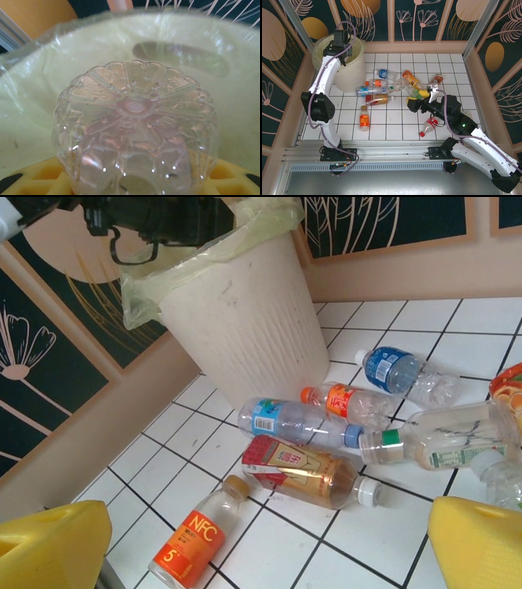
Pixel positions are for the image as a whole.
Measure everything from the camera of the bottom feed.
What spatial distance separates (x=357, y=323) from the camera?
0.678m

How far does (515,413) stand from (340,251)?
48.0 cm

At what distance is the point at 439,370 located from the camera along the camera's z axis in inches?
19.26

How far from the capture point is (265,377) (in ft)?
1.684

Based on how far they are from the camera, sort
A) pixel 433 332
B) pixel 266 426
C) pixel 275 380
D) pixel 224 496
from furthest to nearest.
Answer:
pixel 433 332
pixel 275 380
pixel 266 426
pixel 224 496

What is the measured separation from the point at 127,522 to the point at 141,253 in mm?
461

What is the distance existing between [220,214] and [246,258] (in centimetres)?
8.3

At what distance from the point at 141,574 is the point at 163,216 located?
47.6 centimetres

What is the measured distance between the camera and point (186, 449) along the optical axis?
2.055 feet

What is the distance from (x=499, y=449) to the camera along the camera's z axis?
0.350 m

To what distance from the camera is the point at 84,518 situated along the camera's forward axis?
3.20 inches

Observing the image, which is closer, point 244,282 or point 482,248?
point 244,282

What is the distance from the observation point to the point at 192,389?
780mm

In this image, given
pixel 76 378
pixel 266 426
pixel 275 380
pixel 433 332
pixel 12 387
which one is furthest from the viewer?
pixel 76 378

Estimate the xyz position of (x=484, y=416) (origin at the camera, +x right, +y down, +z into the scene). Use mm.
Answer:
(266, 27, 385)

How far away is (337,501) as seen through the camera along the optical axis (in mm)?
372

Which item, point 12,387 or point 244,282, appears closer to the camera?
point 244,282

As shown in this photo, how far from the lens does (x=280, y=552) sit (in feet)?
1.303

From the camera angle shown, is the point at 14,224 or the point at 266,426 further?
the point at 266,426

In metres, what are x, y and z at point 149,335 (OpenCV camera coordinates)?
(-0.276, -0.142, 0.807)

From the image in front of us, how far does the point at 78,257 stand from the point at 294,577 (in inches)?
28.24

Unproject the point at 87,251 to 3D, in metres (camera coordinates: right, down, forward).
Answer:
(-0.366, -0.298, 0.688)

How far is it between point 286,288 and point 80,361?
1.641ft
